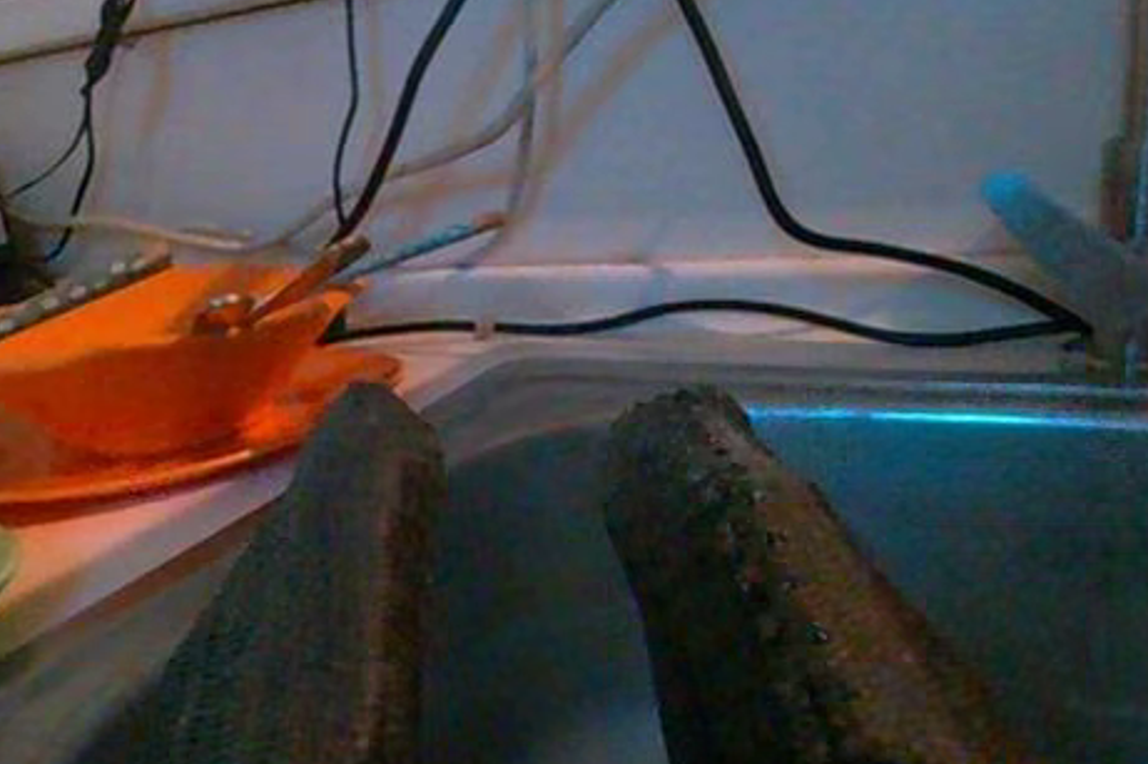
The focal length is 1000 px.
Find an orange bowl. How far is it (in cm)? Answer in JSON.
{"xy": [113, 377], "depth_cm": 36.7}
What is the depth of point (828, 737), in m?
0.061
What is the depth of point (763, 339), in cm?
46.8
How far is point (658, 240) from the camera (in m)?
0.504
